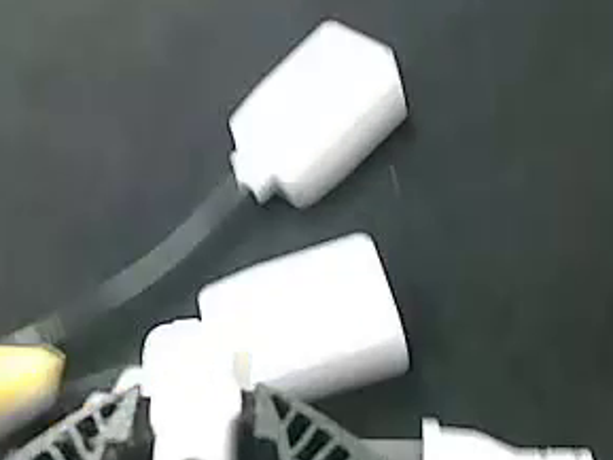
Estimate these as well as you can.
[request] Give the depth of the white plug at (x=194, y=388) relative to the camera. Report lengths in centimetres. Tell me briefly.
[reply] It's about 12.4 centimeters away.
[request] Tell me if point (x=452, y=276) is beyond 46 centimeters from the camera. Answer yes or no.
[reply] No.
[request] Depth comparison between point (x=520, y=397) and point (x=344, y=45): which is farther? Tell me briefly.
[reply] Point (x=344, y=45) is the more distant one.
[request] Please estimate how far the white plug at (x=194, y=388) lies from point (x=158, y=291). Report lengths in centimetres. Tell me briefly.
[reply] Straight line: 15.0 centimeters.
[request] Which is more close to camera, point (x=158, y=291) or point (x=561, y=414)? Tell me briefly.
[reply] I'd say point (x=561, y=414).
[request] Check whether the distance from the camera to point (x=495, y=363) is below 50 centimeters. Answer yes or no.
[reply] Yes.
